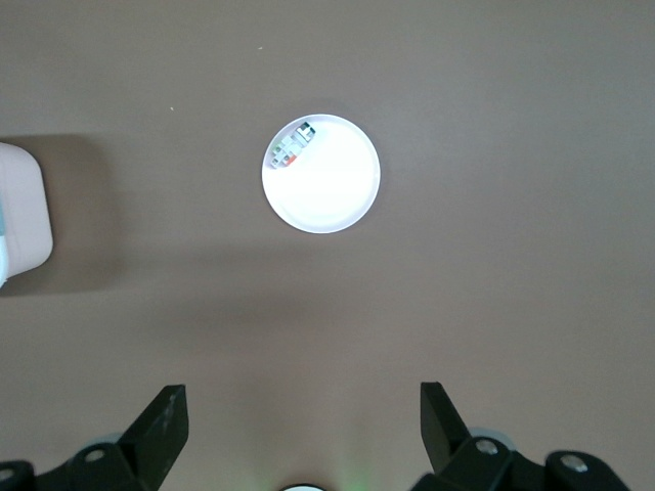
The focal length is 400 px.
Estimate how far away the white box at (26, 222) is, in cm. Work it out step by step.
True size ≈ 17.9 cm
Edges: (26, 152), (26, 270)
Size in pixels = 270 − 152 = 118 px
Depth = focal length × true size ÷ size in pixels = 400 × 17.9 ÷ 118 = 60.7 cm
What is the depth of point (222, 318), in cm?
67.3
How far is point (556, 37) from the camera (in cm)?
60.9
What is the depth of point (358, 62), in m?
0.612
